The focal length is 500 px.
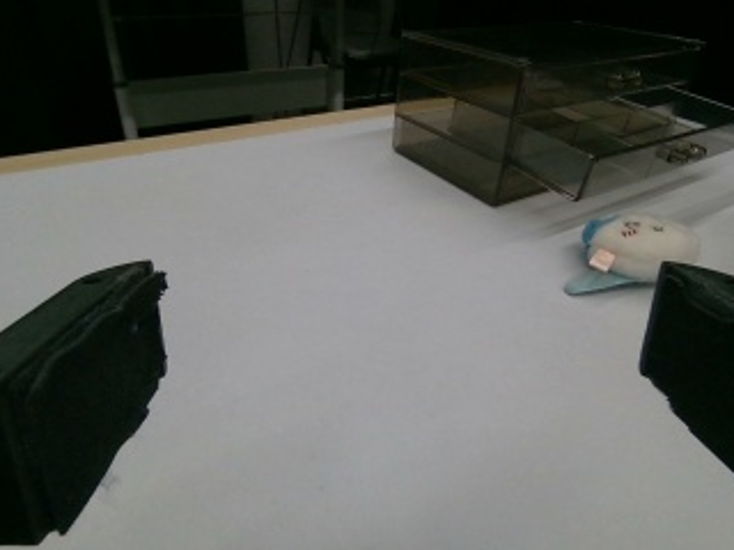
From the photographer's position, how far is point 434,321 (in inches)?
10.45

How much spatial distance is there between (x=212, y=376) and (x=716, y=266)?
0.323 meters

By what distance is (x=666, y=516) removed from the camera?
180 millimetres

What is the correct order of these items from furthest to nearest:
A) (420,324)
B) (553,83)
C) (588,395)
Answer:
1. (553,83)
2. (420,324)
3. (588,395)

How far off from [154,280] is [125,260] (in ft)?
0.777

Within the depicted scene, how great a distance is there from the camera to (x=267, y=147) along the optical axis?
1.513ft

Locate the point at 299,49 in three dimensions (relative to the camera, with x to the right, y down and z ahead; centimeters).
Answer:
(-29.2, -97.6, 214.9)

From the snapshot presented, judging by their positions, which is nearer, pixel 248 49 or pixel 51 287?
pixel 51 287

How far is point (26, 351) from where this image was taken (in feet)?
0.201

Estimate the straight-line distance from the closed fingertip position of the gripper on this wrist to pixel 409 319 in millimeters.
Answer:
156

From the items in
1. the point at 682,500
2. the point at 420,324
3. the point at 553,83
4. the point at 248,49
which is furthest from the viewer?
the point at 248,49

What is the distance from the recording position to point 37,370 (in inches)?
2.38

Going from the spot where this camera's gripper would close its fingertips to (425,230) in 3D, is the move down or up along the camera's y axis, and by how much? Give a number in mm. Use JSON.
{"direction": "up", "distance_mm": 33}

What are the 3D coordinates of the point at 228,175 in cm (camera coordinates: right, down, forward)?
(-11.3, -8.1, 40.5)

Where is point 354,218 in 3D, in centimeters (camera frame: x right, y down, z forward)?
(-0.9, -4.0, 35.6)

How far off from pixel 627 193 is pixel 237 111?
1.603 meters

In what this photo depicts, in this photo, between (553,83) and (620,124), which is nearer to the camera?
(553,83)

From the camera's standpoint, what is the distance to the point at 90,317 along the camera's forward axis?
0.236ft

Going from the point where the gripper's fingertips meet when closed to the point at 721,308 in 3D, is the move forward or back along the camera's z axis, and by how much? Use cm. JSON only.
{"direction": "back", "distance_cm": 3.8}

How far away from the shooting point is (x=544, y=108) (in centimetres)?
35.6

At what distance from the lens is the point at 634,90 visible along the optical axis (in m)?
0.402

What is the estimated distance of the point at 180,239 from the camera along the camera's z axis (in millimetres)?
320

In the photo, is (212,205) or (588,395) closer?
(588,395)

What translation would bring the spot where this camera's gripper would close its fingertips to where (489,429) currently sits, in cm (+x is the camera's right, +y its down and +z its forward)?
(4.1, 6.3, 9.7)

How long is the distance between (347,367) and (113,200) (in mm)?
236

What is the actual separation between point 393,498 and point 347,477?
1.9 centimetres

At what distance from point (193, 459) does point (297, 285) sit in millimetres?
119
